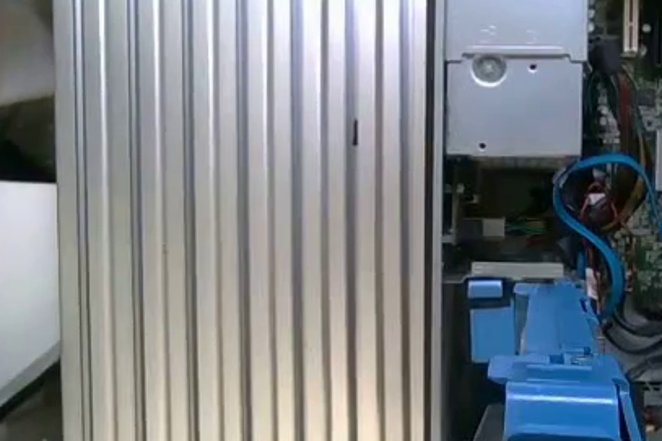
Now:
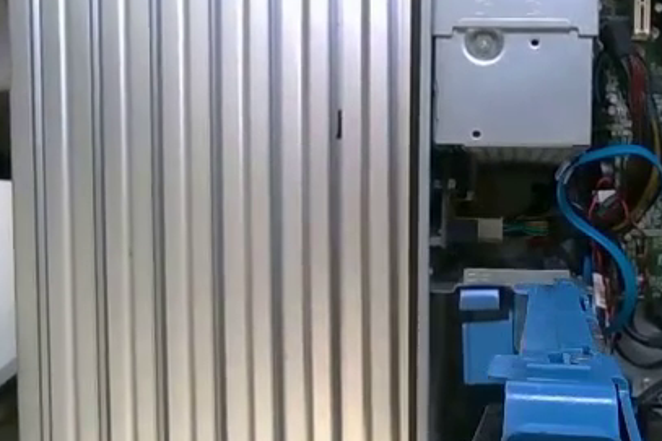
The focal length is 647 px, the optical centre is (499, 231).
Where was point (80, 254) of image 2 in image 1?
[119, 251]
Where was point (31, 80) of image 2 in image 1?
[75, 92]
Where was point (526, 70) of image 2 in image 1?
[525, 91]
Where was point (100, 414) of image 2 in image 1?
[136, 396]
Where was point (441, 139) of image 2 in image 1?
[452, 150]
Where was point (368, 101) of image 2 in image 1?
[381, 112]
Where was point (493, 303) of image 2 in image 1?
[497, 292]
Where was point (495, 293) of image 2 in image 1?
[498, 283]
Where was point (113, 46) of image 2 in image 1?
[149, 61]
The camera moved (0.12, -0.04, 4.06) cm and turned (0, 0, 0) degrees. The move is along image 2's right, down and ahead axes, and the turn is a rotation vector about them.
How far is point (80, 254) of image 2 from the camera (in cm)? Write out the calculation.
In image 1: (119, 251)
Lens distortion: small
Corrected for the turn = (119, 251) rotated by (0, 0, 0) degrees = (119, 251)
Shift in x = 119 − 80 = 39 px
Pixels from centre = 119 − 499 = -380 px
Depth = (focal length × move right − pixels from centre × move ahead) / shift = (647 × 0.12 − (-380) × 4.06) / 39 = (77.64 − (-1542.8)) / 39 = 1620.44 / 39 = 41.5 cm
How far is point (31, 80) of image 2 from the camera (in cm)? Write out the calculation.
In image 1: (75, 92)
Lens distortion: too large to triangulate
Depth ≈ 41.1 cm
